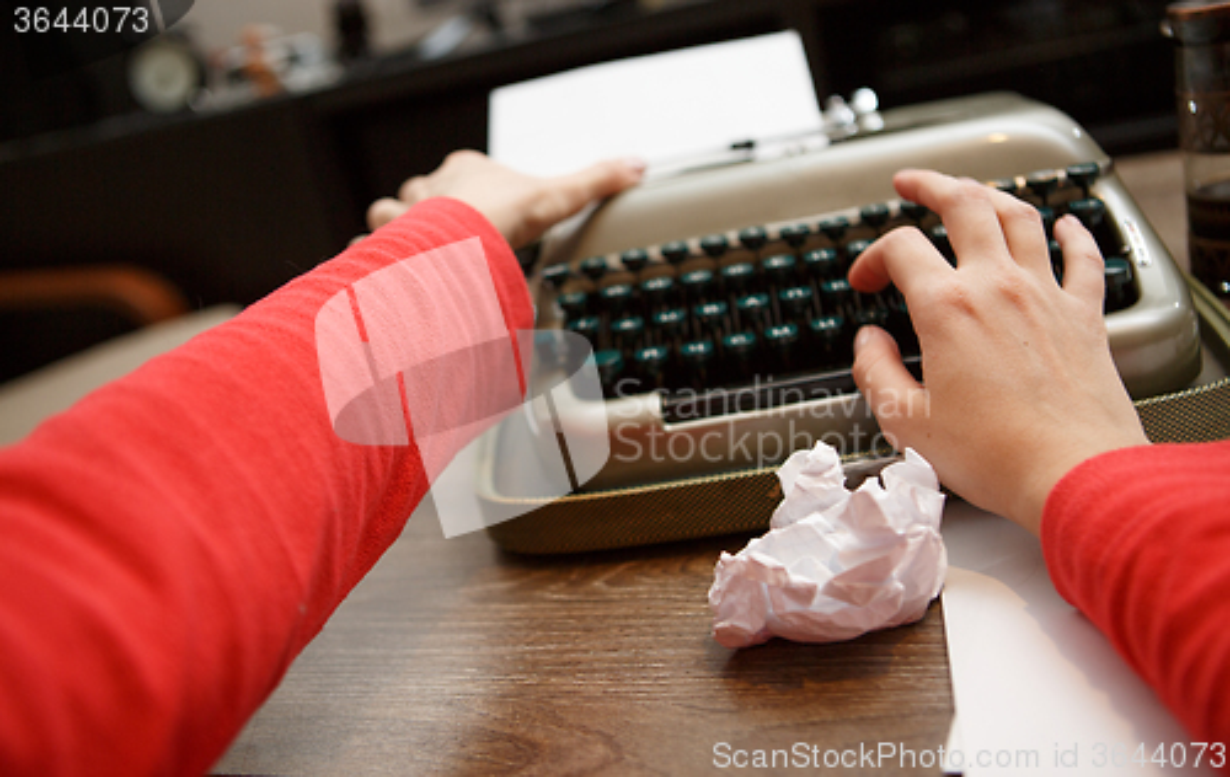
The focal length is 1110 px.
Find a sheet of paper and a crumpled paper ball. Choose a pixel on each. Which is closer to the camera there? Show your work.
Sheet of paper: at (658, 106), depth: about 67.6 cm
Crumpled paper ball: at (835, 556), depth: about 39.1 cm
Comparison: 39.1 < 67.6
Closer: crumpled paper ball
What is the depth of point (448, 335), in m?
0.445
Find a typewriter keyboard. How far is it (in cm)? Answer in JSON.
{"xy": [776, 301], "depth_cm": 52.9}
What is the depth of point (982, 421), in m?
0.406
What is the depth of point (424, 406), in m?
0.428
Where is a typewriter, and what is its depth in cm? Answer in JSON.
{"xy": [783, 301], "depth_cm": 50.8}
